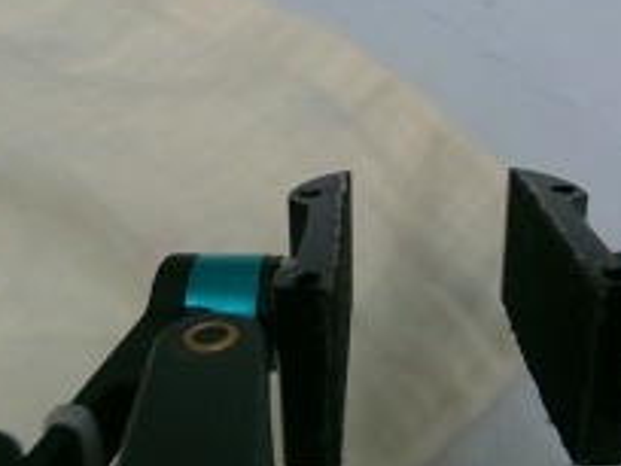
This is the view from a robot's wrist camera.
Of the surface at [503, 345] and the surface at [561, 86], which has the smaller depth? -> The surface at [503, 345], by the look of it.
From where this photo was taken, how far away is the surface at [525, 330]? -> About 3.8 in from the camera.
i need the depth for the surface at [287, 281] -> That's 3.0 in.
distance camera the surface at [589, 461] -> That's 3.1 in.
